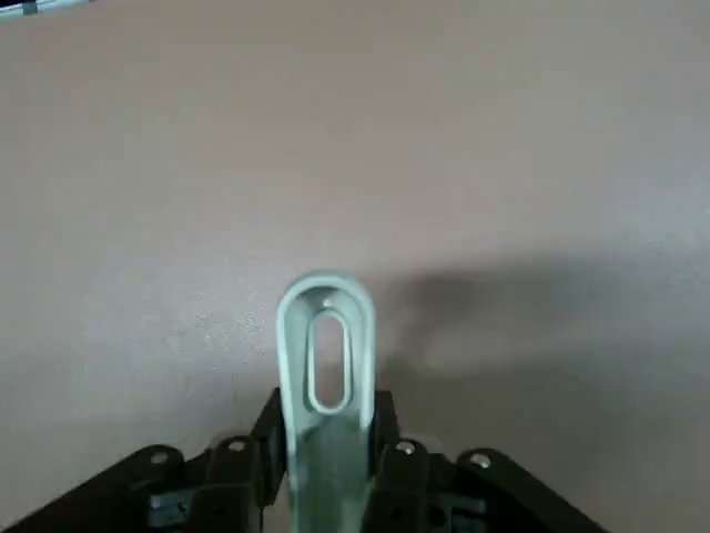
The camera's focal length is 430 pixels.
### I'd like to know the distance between the surface at (624, 144) and the surface at (198, 411).
Somewhere around 265 mm.

### depth from camera for the surface at (198, 411)
224 mm from the camera.

### Depth estimate for the surface at (624, 144), please.
Its depth is about 226 mm.

### What's the as-the-crow-flies distance from the surface at (456, 287) to the surface at (417, 372)?
My estimate is 48 mm.

### Say the depth of the surface at (295, 239).
I'd say 230 mm.

